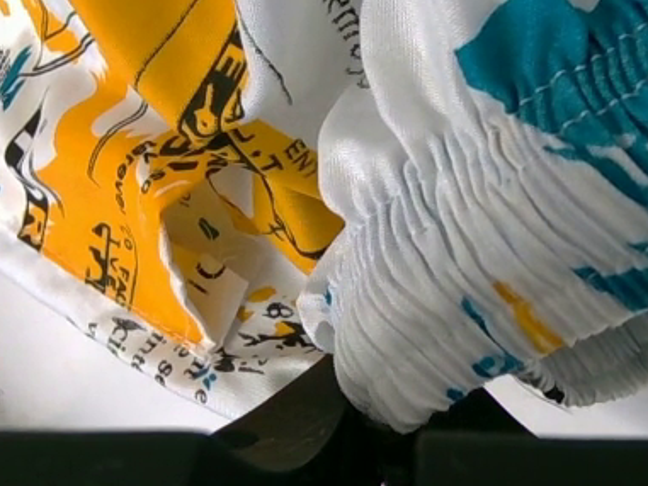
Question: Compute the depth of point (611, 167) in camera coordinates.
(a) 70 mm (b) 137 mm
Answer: a

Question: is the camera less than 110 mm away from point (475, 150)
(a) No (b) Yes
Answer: b

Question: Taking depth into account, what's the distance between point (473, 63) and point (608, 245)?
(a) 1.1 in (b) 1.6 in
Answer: a

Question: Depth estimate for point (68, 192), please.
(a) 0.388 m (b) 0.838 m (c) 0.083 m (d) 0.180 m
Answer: d

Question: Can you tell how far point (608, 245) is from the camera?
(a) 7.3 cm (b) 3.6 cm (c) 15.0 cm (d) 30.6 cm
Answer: a

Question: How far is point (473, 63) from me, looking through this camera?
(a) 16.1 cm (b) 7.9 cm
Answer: b

